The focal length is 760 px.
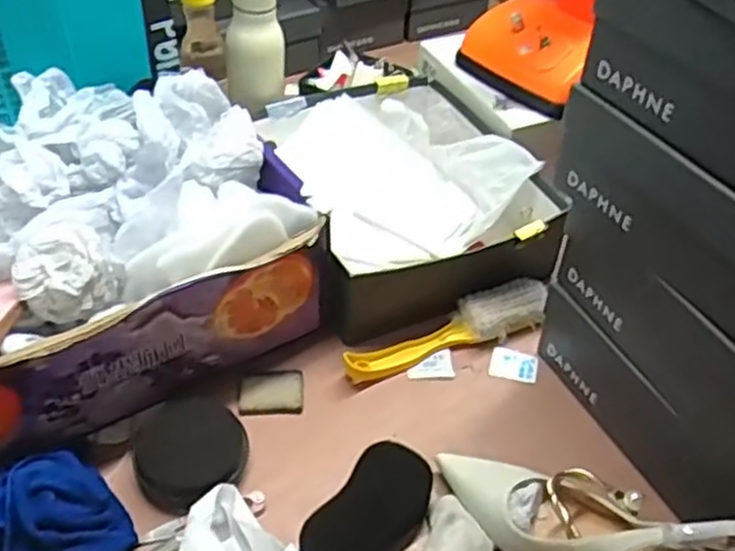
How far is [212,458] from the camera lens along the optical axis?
625 mm

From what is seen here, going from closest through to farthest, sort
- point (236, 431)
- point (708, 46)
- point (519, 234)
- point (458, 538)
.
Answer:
point (708, 46) < point (458, 538) < point (236, 431) < point (519, 234)

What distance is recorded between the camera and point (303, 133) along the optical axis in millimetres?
901

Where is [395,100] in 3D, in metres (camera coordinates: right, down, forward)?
(0.033, -0.210, 0.914)

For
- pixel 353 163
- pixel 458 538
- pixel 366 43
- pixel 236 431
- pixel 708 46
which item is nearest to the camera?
pixel 708 46

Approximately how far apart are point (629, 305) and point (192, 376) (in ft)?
1.26

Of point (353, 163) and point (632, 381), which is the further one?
point (353, 163)

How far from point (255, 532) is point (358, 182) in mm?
466

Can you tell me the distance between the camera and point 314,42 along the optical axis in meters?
1.13

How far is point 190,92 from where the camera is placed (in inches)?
27.35

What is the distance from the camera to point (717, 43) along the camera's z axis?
0.45m

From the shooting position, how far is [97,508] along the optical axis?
0.58 metres

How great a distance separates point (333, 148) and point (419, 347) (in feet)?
0.90

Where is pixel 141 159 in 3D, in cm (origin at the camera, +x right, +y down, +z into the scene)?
(-19.5, -10.0, 65.7)

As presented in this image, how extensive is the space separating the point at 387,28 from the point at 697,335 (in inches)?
31.16

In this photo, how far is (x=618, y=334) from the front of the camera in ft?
2.07

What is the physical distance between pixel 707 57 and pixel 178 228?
0.41m

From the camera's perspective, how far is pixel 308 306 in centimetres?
72.3

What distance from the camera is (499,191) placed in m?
0.82

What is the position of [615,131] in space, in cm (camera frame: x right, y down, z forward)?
(18.1, -10.5, 55.4)

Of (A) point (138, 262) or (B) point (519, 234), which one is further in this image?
(B) point (519, 234)

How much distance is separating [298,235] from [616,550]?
0.35 m

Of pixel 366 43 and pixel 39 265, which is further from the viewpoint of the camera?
pixel 366 43
